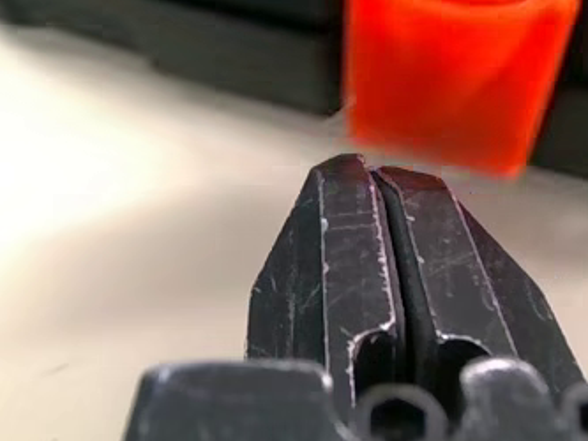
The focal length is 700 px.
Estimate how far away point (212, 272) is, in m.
0.12
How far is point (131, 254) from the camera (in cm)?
12.1
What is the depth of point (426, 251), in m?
0.07
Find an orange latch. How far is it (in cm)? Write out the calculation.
Location: (463, 43)
Edge pixels: (345, 33), (561, 69)
Apparent span = √((561 − 345)² + (69 − 33)²) = 219 px
True span ≈ 3.0 cm
Distance = focal length × true span ÷ apparent span = 700 × 3.0 ÷ 219 = 9.6 cm
